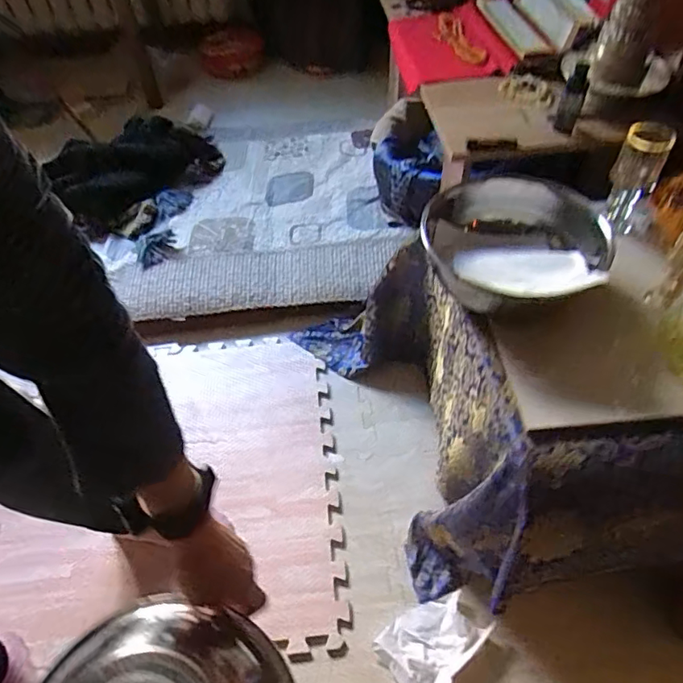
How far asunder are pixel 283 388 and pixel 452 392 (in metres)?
0.35

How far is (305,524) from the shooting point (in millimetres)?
854

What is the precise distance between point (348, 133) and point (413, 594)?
1179 millimetres

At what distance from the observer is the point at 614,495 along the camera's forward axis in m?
0.60

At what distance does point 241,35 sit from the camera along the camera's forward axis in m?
1.81

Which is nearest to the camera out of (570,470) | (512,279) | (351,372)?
(570,470)

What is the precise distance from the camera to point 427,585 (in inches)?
30.88

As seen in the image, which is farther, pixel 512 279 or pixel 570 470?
pixel 512 279

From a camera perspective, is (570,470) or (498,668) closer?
(570,470)

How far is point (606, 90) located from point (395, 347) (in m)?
0.58

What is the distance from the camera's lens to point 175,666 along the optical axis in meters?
0.41

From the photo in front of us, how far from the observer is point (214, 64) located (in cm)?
177.1

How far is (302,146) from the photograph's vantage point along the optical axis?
4.594 ft

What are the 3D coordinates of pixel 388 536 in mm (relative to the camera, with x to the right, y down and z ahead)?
(76, 314, 832)

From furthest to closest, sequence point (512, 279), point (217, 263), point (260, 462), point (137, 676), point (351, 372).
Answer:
1. point (217, 263)
2. point (351, 372)
3. point (260, 462)
4. point (512, 279)
5. point (137, 676)

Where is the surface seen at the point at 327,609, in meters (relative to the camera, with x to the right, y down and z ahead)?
(-0.021, 0.403, 0.773)

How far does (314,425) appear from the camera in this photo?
958 millimetres

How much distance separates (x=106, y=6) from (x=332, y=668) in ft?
6.11

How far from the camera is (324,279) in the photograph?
1125mm

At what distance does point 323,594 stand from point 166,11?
189.4 cm

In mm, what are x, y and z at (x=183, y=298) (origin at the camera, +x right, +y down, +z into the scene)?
(-337, -92, 1109)

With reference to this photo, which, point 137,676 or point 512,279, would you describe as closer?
point 137,676

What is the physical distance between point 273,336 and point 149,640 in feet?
2.31
